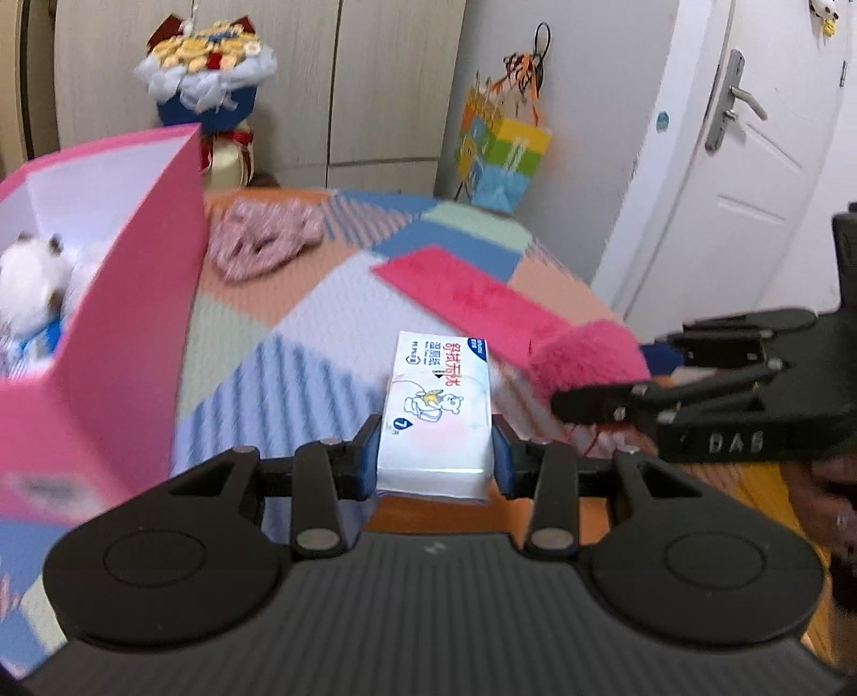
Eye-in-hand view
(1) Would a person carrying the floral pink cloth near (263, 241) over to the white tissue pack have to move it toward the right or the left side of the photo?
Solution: right
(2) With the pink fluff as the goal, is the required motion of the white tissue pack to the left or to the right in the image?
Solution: right
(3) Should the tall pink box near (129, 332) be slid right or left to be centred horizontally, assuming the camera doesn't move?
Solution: right
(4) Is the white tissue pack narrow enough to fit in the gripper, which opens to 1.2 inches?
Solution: nope
